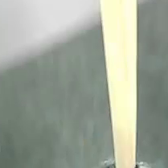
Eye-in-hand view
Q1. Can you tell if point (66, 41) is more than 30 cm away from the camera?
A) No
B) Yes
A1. B

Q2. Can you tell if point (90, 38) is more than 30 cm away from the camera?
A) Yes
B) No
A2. A

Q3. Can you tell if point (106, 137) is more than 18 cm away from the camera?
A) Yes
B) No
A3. A

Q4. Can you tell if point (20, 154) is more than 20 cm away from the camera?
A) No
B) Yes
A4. B

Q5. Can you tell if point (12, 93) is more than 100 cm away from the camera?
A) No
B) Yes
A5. A

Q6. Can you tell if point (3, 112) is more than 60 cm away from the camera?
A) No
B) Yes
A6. A

